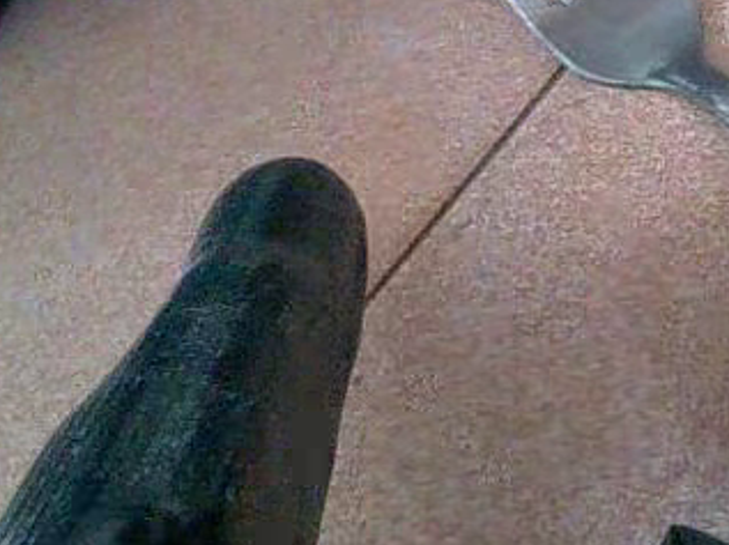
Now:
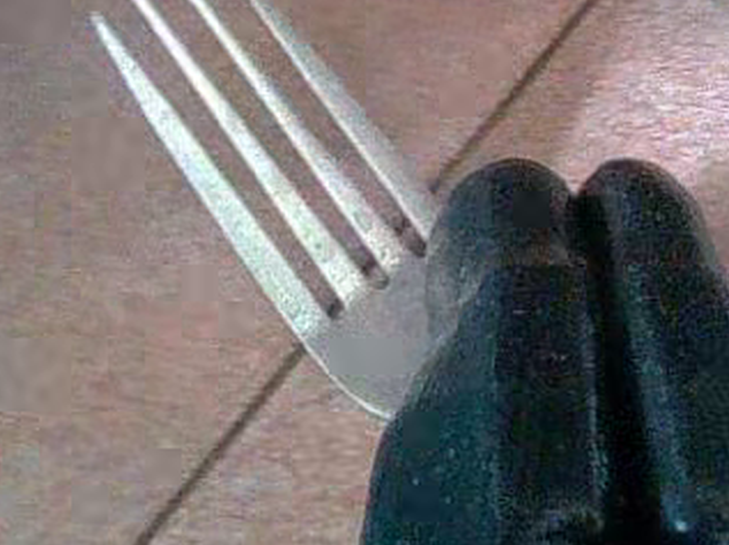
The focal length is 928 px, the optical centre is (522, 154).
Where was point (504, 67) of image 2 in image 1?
out of view
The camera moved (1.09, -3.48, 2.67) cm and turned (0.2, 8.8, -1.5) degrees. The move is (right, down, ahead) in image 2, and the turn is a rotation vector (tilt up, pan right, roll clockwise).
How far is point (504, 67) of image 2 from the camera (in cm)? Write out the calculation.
In image 1: out of view, so can't triangulate
Estimated depth ≈ 13.0 cm
